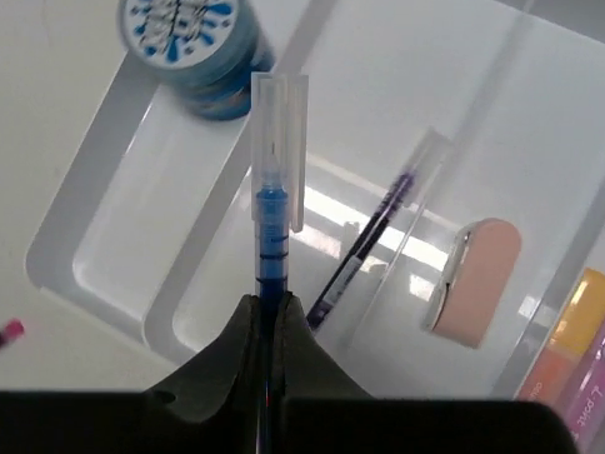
The eraser at (479, 282) lies at a distance from the dark pen at (375, 240) of about 62 millimetres.
Point (424, 216) is at a depth of 275 millimetres.
Measured from the camera, the blue pen at (271, 196) is 135 millimetres away.
The camera sees the blue roll at (188, 21) at a depth of 238 millimetres.
The z-distance from the camera to the eraser at (479, 282) is 234 millimetres.
Given point (329, 234) and point (176, 405), the farther one from the lens is point (329, 234).
From the blue roll at (188, 21) to the blue pen at (271, 196) it is 145 millimetres.
